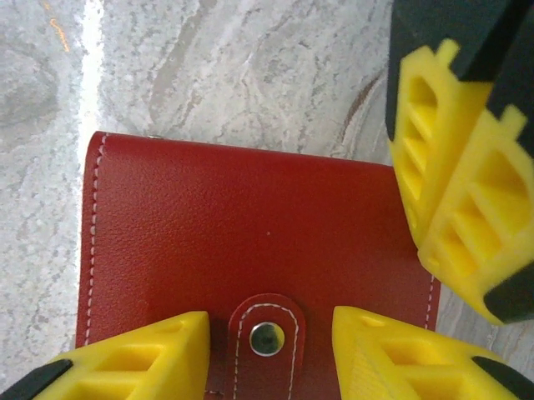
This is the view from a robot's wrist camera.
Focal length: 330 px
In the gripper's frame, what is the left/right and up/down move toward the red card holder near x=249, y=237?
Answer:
6 millimetres to the left and 24 millimetres up.
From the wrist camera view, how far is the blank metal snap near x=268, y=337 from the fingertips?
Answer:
Approximately 4 millimetres.
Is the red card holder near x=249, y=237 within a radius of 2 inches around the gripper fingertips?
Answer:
Yes.
